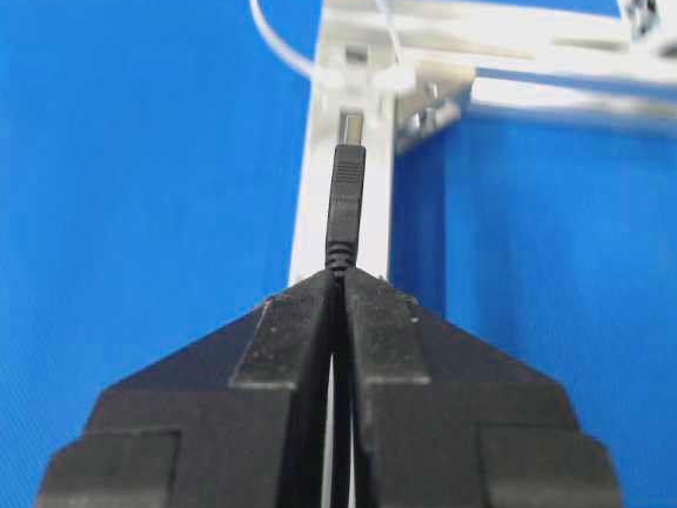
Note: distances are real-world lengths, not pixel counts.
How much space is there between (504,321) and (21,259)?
6.27 inches

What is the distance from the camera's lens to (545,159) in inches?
11.31

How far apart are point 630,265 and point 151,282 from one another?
0.163 meters

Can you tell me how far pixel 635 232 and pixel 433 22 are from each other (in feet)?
0.346

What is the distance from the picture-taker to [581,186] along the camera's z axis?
28.2 cm

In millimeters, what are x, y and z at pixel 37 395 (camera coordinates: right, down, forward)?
(-89, 42, 227)

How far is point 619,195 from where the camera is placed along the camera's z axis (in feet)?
0.921

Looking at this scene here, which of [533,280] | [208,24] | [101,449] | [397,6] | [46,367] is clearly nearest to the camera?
[101,449]

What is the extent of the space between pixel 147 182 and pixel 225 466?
214 millimetres

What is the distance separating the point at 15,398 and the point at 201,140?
111 millimetres

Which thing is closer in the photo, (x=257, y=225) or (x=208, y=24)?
(x=257, y=225)

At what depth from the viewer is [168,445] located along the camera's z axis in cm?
7.1

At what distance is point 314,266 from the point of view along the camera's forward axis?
23.2 cm

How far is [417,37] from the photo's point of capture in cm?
27.8

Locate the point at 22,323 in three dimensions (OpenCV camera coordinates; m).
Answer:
(-0.098, 0.022, 0.238)

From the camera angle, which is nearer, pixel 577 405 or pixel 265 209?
pixel 577 405

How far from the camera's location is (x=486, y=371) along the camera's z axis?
0.294 ft

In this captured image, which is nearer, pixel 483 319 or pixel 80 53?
pixel 483 319

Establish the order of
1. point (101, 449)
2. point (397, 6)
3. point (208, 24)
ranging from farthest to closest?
point (208, 24), point (397, 6), point (101, 449)

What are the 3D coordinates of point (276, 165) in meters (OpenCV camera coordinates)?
(-0.022, -0.032, 0.278)

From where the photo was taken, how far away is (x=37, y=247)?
25.3 centimetres

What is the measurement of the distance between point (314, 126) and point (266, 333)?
16.2 cm

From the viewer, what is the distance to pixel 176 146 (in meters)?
0.280
